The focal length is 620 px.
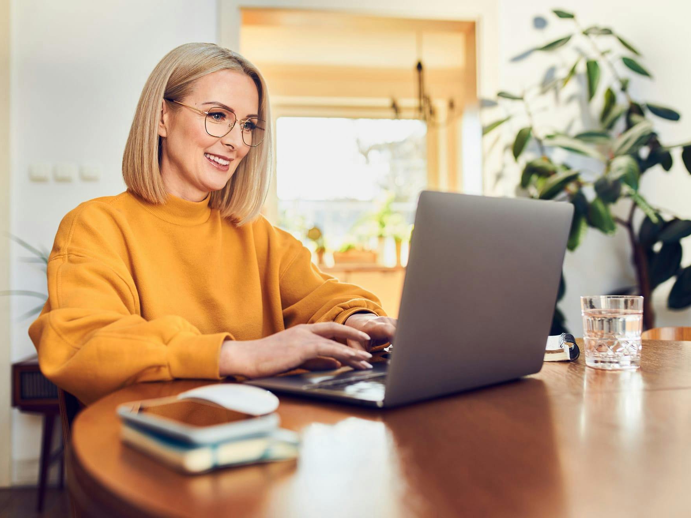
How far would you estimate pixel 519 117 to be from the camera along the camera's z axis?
10.9 ft

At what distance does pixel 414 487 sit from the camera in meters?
0.45

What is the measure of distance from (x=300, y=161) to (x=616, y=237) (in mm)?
3145

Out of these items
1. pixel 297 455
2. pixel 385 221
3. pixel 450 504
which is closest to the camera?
pixel 450 504

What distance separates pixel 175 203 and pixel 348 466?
0.92 metres

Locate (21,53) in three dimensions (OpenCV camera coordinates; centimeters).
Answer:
(-153, -97, 293)

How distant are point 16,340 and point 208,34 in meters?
1.75

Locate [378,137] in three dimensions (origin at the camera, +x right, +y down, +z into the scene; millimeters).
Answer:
(309, -1143, 5870)

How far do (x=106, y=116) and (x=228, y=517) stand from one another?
293 cm

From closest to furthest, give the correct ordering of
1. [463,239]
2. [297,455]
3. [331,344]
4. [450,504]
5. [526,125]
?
1. [450,504]
2. [297,455]
3. [463,239]
4. [331,344]
5. [526,125]

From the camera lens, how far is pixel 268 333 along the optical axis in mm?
1371

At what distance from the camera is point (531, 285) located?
2.79 ft

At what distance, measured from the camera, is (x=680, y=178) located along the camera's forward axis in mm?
3391

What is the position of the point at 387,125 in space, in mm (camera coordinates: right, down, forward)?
(395, -1259, 5871)

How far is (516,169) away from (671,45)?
44.5 inches

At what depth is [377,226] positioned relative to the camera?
18.5 feet

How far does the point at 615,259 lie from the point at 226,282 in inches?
105

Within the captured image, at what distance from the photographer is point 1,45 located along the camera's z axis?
289 centimetres

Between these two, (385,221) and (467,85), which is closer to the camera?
(467,85)

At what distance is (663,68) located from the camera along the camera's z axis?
3.42 meters

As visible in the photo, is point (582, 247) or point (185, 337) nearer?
point (185, 337)

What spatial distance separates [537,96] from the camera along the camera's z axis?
11.0 feet

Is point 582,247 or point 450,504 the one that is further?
point 582,247
